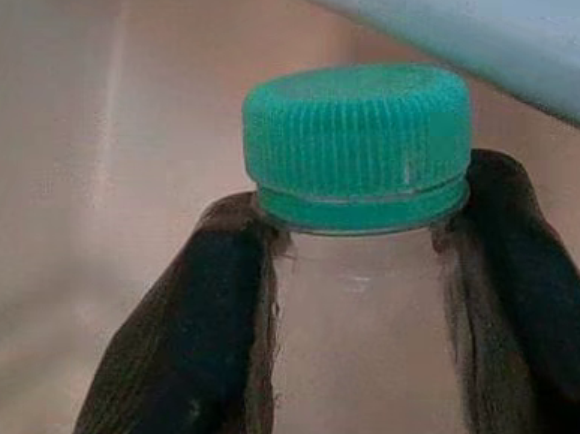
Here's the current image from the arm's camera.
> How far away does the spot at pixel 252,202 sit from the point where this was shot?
8.4 centimeters
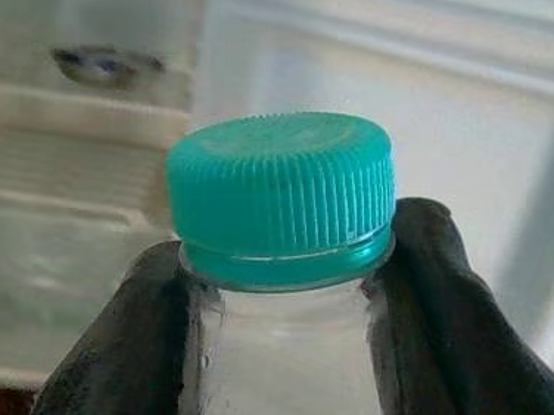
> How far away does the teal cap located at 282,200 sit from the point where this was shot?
6.8 centimeters
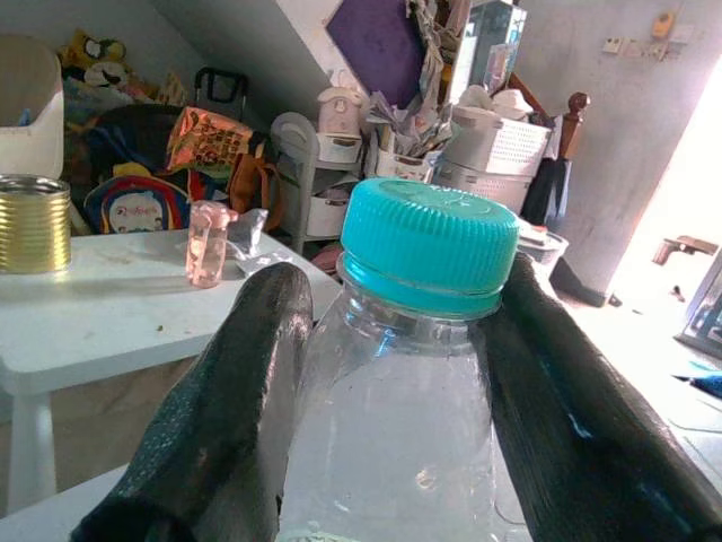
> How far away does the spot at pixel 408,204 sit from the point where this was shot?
7.1 centimeters
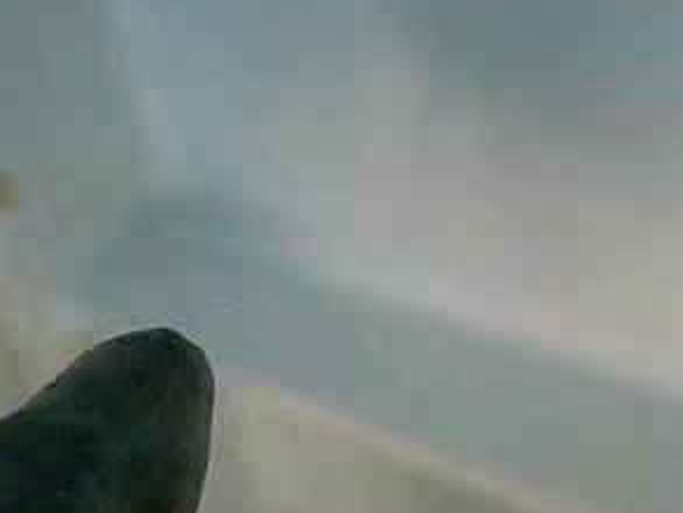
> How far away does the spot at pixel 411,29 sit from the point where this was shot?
29.9 centimeters
